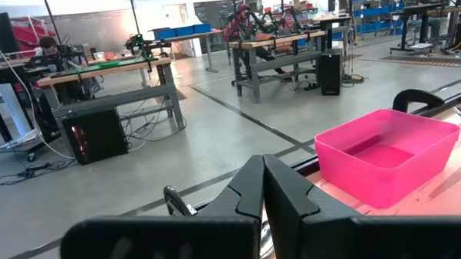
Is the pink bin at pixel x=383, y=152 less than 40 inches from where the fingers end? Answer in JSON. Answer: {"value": true}
